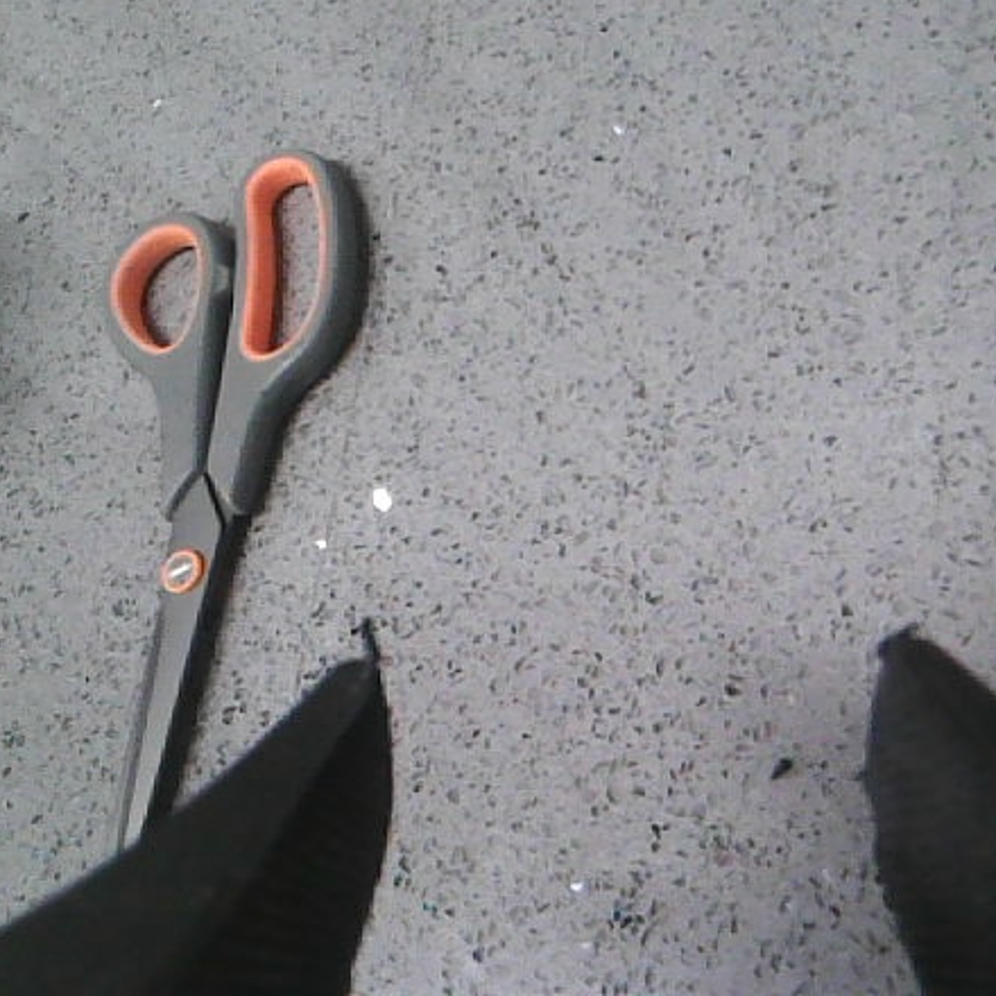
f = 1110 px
1. What's the camera's distance to the scissors? A rough figure will do.
Around 11 in
2. left or right of the jaws: the scissors
Left
